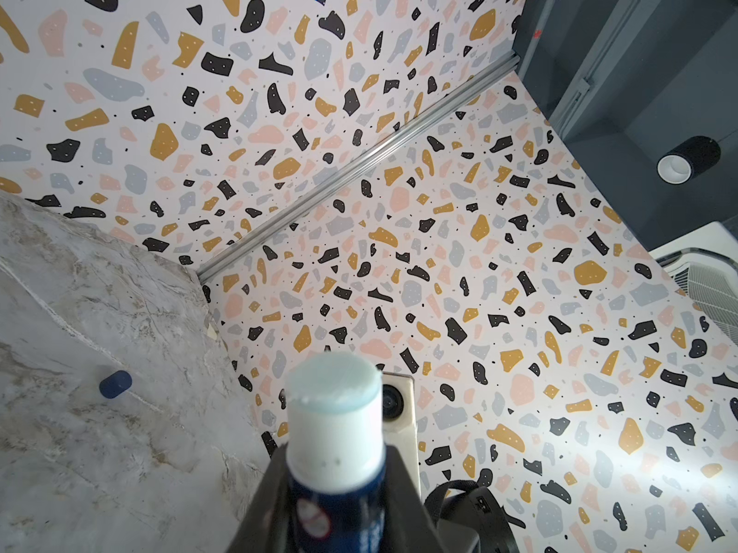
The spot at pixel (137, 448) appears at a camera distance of 0.355 metres.
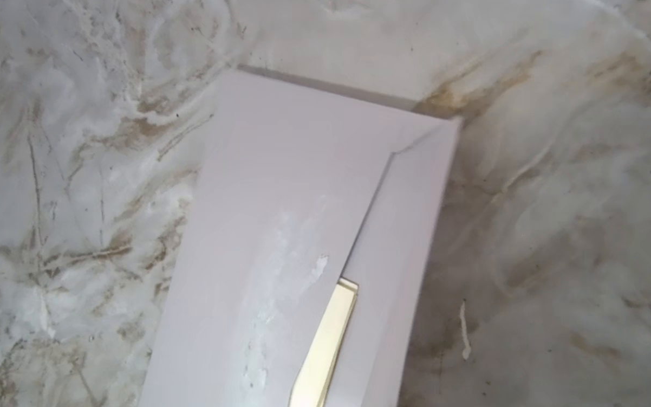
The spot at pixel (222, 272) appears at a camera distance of 0.179 metres.
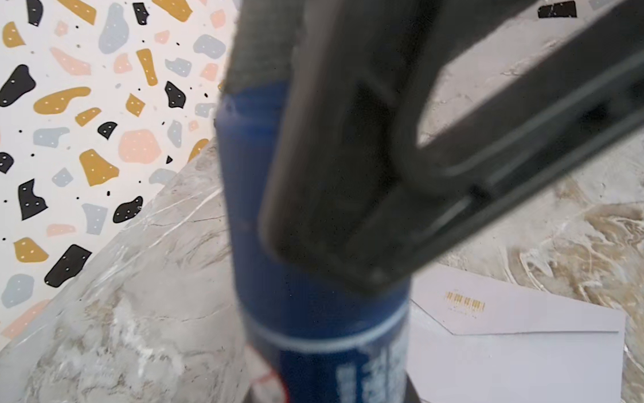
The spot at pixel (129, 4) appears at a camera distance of 0.527 metres.
